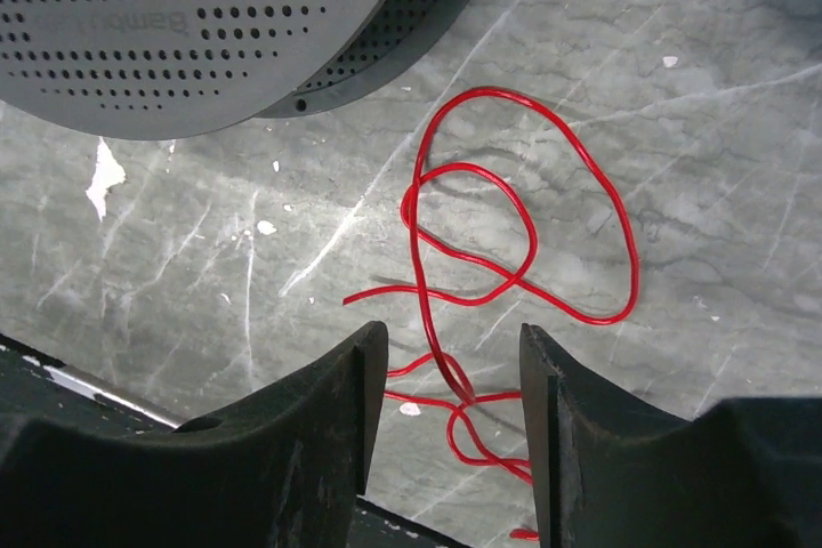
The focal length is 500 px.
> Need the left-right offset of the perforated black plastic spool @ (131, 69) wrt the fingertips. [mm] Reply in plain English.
Around 83 millimetres left.
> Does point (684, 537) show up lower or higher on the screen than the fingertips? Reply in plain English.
In the picture, point (684, 537) appears lower than the fingertips.
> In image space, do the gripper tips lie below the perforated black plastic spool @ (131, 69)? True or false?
True.
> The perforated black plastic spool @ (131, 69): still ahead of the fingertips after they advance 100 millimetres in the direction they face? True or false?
false
